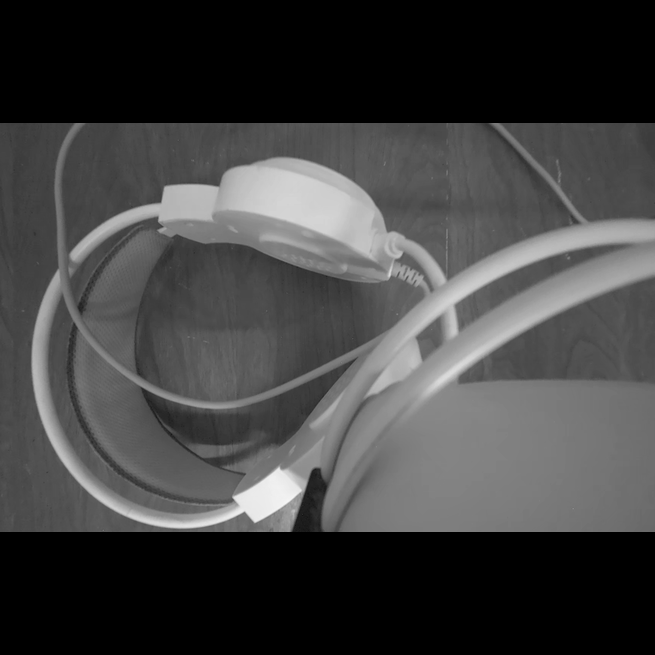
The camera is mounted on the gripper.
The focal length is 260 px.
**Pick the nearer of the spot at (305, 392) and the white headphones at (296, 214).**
the white headphones at (296, 214)

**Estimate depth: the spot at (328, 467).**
6.9 cm

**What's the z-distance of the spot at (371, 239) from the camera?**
11.2 cm

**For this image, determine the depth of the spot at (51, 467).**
18.9 cm

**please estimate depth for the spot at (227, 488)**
15.5 cm

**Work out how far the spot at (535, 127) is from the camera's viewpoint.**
21.2 cm

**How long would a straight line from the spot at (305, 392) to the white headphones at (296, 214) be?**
13.1 cm

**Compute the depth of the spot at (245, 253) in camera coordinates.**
19.9 cm

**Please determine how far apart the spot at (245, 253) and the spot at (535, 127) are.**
25.7 cm

